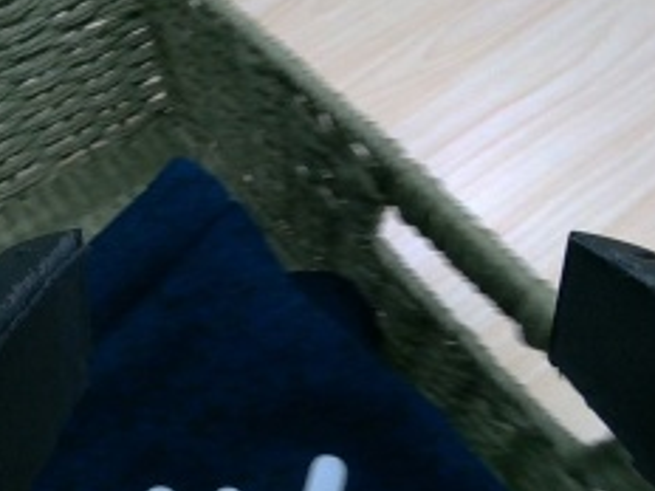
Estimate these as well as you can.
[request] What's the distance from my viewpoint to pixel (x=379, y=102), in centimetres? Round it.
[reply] Maybe 32 centimetres.
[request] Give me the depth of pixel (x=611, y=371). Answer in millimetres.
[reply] Looks like 89 millimetres.
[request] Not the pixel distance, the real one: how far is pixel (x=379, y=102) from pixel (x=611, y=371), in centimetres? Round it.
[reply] Somewhere around 25 centimetres.
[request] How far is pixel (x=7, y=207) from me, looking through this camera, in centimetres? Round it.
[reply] Somewhere near 27 centimetres.
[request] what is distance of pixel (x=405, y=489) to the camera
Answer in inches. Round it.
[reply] I'd estimate 7 inches.
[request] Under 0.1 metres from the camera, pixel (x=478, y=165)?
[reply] no
